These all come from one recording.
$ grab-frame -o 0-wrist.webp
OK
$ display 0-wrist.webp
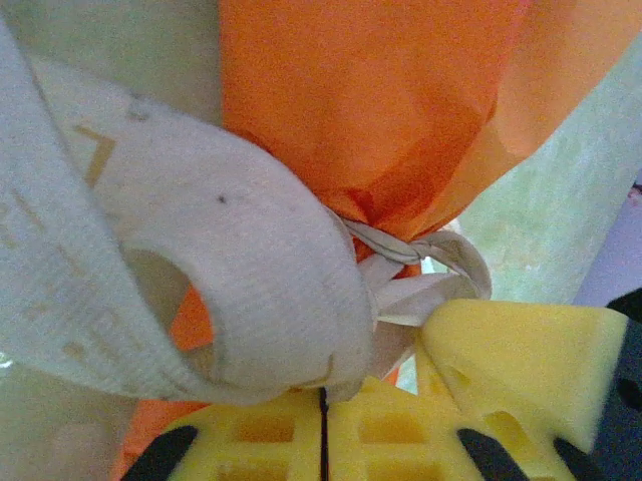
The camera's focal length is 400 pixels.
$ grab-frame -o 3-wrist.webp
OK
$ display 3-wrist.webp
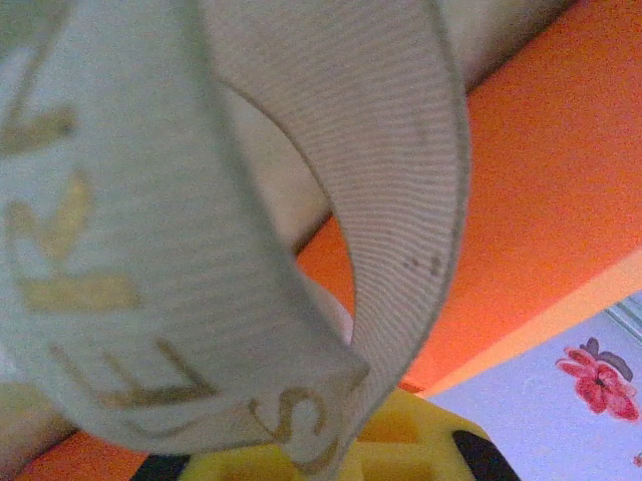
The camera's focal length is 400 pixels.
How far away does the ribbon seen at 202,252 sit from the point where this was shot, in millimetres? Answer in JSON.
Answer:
{"result_mm": 50}
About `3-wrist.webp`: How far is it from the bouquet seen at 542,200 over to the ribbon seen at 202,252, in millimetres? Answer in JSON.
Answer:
{"result_mm": 97}
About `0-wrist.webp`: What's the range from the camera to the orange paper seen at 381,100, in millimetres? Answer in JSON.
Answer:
{"result_mm": 85}
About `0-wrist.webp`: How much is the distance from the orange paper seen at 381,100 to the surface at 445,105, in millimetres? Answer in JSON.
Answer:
{"result_mm": 14}
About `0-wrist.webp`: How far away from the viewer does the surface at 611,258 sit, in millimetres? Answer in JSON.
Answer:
{"result_mm": 491}
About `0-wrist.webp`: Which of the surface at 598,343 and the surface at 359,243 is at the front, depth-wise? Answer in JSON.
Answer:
{"result": "surface at 598,343"}
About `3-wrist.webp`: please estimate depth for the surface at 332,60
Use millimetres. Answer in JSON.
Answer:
{"result_mm": 63}
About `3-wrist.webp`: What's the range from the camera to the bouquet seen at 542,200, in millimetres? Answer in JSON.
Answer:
{"result_mm": 109}
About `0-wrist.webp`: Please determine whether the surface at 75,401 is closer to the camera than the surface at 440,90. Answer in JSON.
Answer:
{"result": false}
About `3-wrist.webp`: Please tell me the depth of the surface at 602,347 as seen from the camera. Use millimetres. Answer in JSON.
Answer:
{"result_mm": 584}
